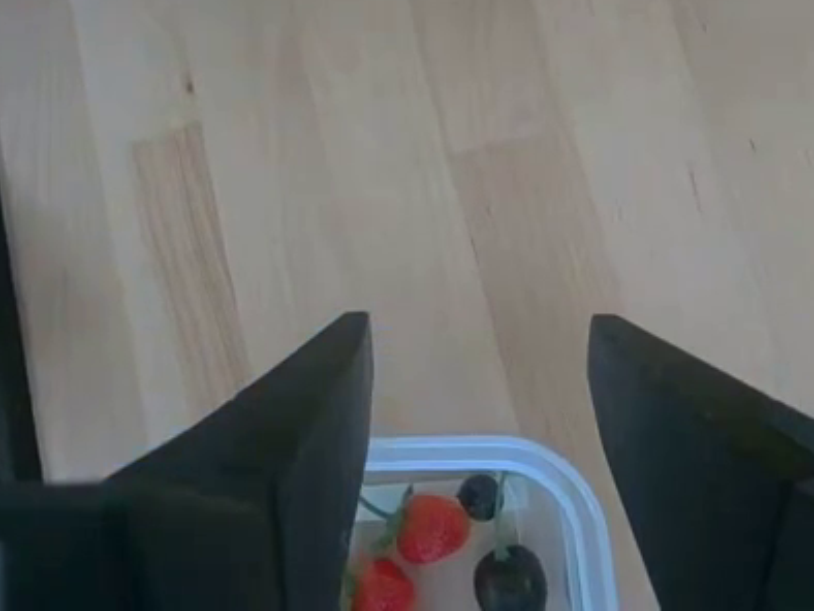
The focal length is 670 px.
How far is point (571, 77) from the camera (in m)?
0.25
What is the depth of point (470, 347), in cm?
24.5
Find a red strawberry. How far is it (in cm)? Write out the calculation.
Pixel: (436, 521)
Edge pixels: (400, 527), (468, 533)
Apparent size = √((468 − 400)² + (533 − 527)²) = 68 px
Actual size ≈ 2.4 cm
Depth = focal length × actual size ÷ apparent size = 670 × 2.4 ÷ 68 = 23.6 cm
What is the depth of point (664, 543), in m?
0.08
